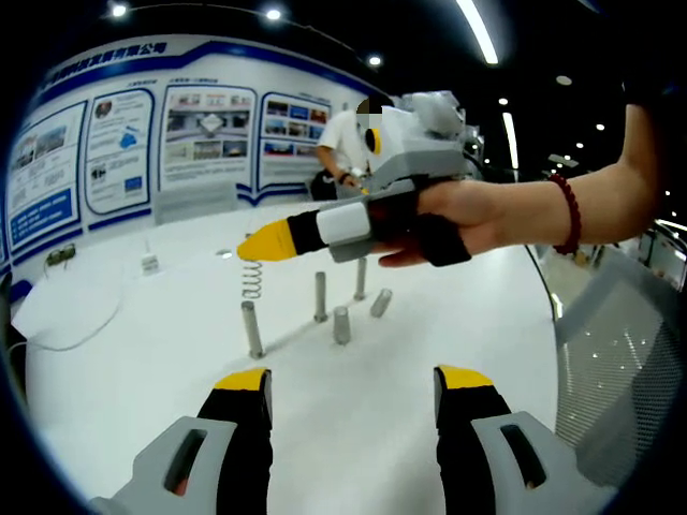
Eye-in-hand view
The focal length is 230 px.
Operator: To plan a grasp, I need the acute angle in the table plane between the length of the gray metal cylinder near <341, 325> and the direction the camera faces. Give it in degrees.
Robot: 3
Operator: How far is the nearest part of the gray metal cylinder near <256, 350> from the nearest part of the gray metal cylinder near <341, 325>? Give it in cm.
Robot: 7
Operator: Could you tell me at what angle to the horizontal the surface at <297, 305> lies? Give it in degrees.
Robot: 0
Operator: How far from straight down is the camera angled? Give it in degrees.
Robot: 70
